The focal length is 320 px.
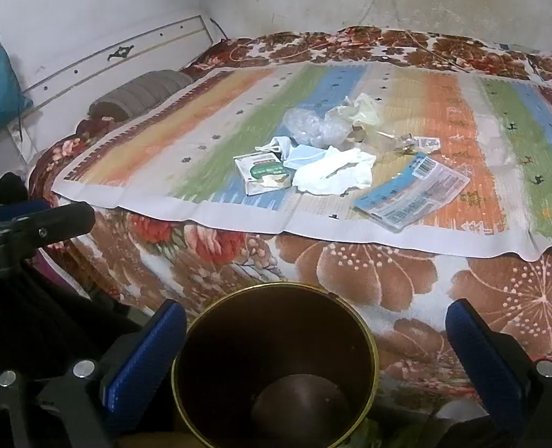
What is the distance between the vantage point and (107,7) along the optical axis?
1021 millimetres

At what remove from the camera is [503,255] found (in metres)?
0.316

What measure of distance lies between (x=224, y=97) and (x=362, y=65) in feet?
1.610

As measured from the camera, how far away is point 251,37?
151.1 cm

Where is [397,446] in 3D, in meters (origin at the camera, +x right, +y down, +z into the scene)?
(0.244, 0.486, 0.534)

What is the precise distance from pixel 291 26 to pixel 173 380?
61.98 inches

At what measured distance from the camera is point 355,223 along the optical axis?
41.4cm

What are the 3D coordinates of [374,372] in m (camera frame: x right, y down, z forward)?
(0.102, 0.162, 0.308)

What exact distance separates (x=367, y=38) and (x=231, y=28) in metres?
0.770

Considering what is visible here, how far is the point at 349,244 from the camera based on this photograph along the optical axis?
1.299 feet

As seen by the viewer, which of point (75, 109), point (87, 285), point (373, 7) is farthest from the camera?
point (373, 7)

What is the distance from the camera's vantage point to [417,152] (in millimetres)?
500

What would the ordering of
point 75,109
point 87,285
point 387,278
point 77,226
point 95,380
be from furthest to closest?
point 75,109, point 87,285, point 387,278, point 77,226, point 95,380

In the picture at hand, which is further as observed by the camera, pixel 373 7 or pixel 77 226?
pixel 373 7

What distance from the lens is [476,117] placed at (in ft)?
1.951

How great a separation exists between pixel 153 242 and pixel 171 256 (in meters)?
0.043

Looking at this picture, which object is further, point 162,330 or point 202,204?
point 202,204

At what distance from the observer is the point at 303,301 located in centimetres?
43.5

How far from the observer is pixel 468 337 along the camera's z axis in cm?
8.8

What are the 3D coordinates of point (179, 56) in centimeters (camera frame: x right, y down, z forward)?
(-50.3, -82.5, 139.7)

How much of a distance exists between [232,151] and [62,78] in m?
0.914

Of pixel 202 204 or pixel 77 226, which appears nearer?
pixel 77 226

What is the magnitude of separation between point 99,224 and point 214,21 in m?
1.457
